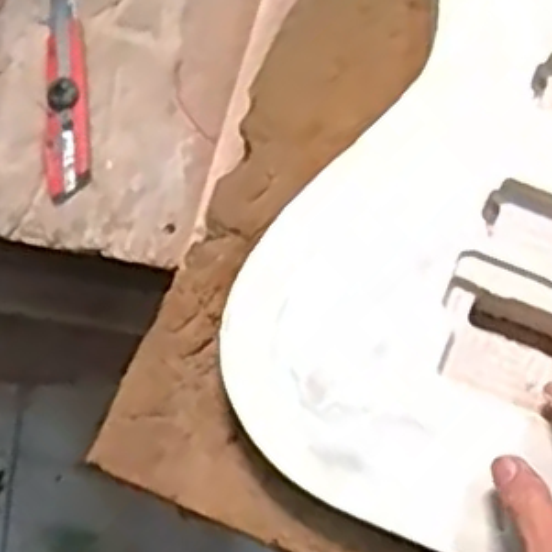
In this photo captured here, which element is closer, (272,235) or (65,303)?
(272,235)

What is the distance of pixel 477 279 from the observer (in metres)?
0.570

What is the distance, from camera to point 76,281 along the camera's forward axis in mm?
1176

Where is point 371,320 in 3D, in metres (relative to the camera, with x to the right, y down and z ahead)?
(0.053, 0.024, 0.566)

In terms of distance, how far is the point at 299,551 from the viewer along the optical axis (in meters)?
0.572

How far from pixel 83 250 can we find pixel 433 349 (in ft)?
0.935

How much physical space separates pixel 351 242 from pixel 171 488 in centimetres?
16.8

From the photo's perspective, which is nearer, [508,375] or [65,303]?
[508,375]

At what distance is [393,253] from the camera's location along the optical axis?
57.5cm

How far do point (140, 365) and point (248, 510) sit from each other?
0.339 feet

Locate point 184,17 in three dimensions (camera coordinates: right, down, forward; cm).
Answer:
(-6.9, -19.5, 77.6)

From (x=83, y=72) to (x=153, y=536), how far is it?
29.64 inches

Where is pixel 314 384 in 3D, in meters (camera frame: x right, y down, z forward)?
(0.021, 0.058, 0.556)

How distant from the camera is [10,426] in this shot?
4.544 feet

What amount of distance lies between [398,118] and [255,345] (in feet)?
0.517

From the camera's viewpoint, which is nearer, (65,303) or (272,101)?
(272,101)

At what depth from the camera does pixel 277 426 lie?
553mm

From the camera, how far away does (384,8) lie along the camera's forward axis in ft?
2.157

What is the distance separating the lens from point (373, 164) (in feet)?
1.932

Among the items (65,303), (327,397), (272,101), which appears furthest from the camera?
(65,303)

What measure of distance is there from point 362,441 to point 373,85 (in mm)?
228

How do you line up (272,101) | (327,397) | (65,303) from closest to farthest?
(327,397)
(272,101)
(65,303)

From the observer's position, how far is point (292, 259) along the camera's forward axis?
1.890 feet
